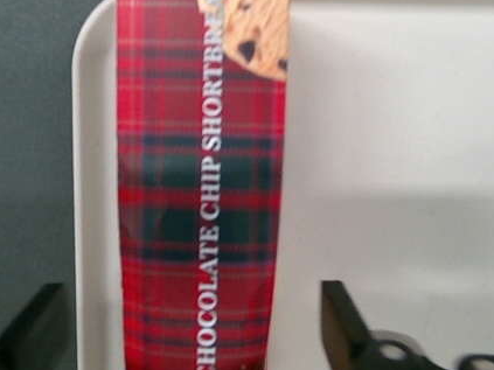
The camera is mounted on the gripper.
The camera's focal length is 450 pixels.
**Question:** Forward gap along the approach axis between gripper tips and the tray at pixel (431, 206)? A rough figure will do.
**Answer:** 3 cm

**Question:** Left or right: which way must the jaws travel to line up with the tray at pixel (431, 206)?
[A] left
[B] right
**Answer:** [B] right

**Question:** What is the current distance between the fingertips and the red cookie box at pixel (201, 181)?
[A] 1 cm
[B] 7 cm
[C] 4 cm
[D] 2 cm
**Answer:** [B] 7 cm

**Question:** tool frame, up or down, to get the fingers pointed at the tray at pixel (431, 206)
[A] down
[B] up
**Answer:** [B] up

